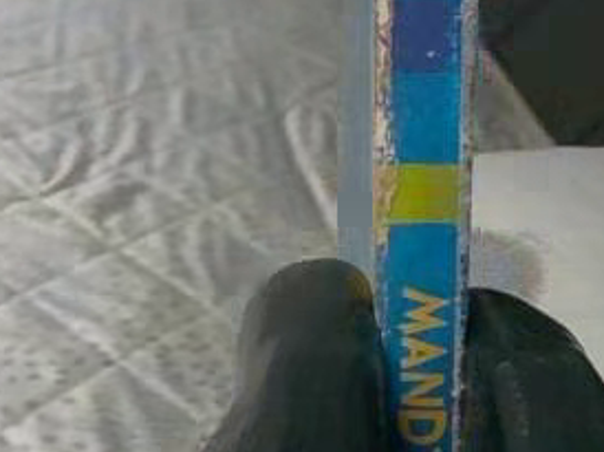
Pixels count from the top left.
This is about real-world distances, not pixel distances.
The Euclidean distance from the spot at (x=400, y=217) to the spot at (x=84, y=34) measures 103.8 cm.
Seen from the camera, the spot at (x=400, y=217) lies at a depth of 8.2 cm.
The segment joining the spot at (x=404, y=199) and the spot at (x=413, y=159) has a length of 0.4 cm.
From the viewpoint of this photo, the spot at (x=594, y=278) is 56.1 cm away.
